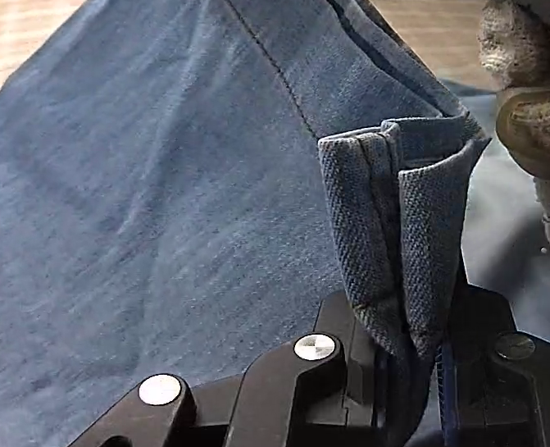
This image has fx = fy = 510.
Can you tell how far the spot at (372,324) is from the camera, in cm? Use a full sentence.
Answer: Along the camera's viewing axis, the spot at (372,324) is 8.4cm out.
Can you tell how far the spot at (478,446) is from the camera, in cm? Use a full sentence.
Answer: Along the camera's viewing axis, the spot at (478,446) is 6.7cm out.
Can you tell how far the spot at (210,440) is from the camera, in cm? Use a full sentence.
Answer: Along the camera's viewing axis, the spot at (210,440) is 7.6cm out.
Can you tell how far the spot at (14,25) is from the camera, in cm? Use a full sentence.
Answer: Along the camera's viewing axis, the spot at (14,25) is 38.4cm out.
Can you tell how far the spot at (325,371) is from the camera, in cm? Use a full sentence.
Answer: Along the camera's viewing axis, the spot at (325,371) is 7.9cm out.
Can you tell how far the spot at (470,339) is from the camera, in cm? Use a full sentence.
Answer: Along the camera's viewing axis, the spot at (470,339) is 8.2cm out.
